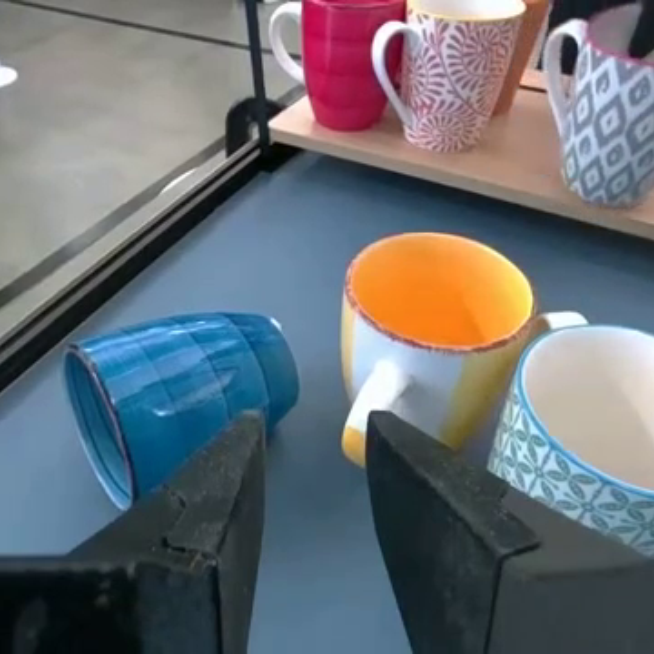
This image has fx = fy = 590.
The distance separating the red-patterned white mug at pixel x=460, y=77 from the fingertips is 16.1 inches.
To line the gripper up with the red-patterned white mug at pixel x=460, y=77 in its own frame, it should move 5.3 inches right and 3.4 inches up.
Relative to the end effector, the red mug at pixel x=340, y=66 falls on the right.
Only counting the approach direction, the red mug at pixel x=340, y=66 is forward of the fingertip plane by 16.8 inches.
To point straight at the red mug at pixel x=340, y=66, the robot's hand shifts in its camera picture up.
